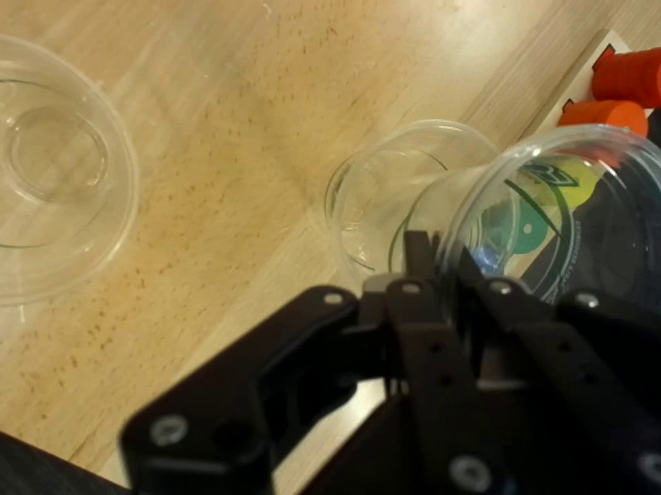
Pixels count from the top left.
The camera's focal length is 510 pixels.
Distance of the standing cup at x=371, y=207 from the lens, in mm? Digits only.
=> 323
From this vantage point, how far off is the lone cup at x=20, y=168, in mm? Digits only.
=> 271
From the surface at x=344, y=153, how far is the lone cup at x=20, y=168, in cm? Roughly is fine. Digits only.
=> 18
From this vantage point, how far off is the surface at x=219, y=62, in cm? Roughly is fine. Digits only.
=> 29
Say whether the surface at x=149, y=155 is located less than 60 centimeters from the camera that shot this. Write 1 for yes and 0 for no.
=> 1
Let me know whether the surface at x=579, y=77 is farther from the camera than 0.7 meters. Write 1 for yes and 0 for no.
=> 0
